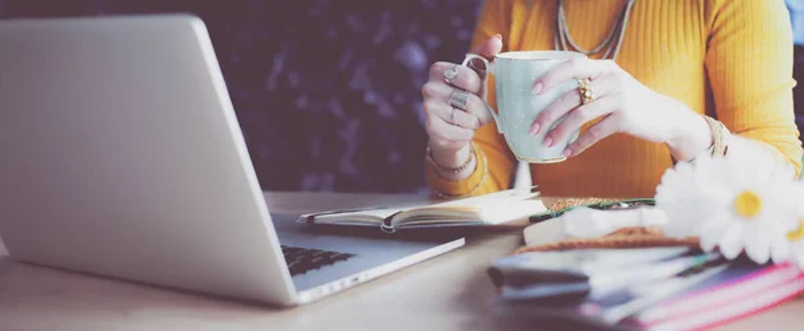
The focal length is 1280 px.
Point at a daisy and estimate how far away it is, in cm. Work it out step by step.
Location: (730, 205)
Edge pixels: (657, 189), (796, 219)
Size in pixels = √((796 − 657)² + (219 − 189)²) = 142 px
Actual size ≈ 10.1 cm
Distance = focal length × actual size ÷ size in pixels = 1280 × 10.1 ÷ 142 = 91.0 cm
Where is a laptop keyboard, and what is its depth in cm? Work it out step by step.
Location: (310, 259)
Edge pixels: (286, 259), (353, 255)
Size in pixels = √((353 − 286)² + (259 − 255)²) = 67 px
Actual size ≈ 5.5 cm
Distance = focal length × actual size ÷ size in pixels = 1280 × 5.5 ÷ 67 = 105.1 cm
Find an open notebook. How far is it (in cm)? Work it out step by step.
Location: (438, 213)
Edge pixels: (302, 221), (543, 205)
Size in pixels = √((543 − 302)² + (221 − 205)²) = 242 px
Actual size ≈ 21.2 cm
Distance = focal length × actual size ÷ size in pixels = 1280 × 21.2 ÷ 242 = 112.1 cm
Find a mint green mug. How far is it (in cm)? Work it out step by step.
Location: (525, 101)
Edge pixels: (517, 51), (538, 162)
Size in pixels = √((538 − 517)² + (162 − 51)²) = 113 px
Actual size ≈ 9.7 cm
Distance = focal length × actual size ÷ size in pixels = 1280 × 9.7 ÷ 113 = 109.9 cm
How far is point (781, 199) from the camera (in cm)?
89.8
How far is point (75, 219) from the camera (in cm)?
101.6
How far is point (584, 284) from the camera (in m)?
0.854
